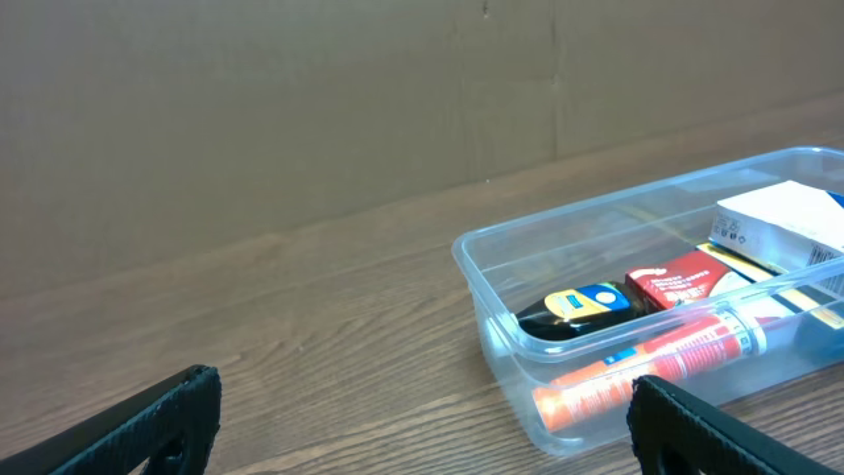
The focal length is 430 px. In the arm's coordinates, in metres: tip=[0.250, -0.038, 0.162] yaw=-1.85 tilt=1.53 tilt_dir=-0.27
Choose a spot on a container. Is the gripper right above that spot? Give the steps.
Container: pixel (570, 246)
Where the gripper would land: below the picture
Offset right in the picture: about 0.100 m
Offset up in the picture: about 0.221 m
Picture right, in the arm's axes = (cos(yaw), sin(yaw)) = (cos(-1.85), sin(-1.85)) = (-0.276, -0.961)
Picture up, in the arm's axes = (-sin(yaw), cos(yaw)) = (0.961, -0.276)
Move = offset right * picture right + offset up * picture up = 0.100 * (-0.276, -0.961) + 0.221 * (0.961, -0.276) = (0.185, -0.157) m
Target = tip + move = (0.250, -0.038) + (0.185, -0.157) = (0.435, -0.195) m
Length of the move = sqrt(0.185^2 + (-0.157)^2) = 0.243 m
Lined up (within 0.02 m)? 0.243 >= 0.02, so no
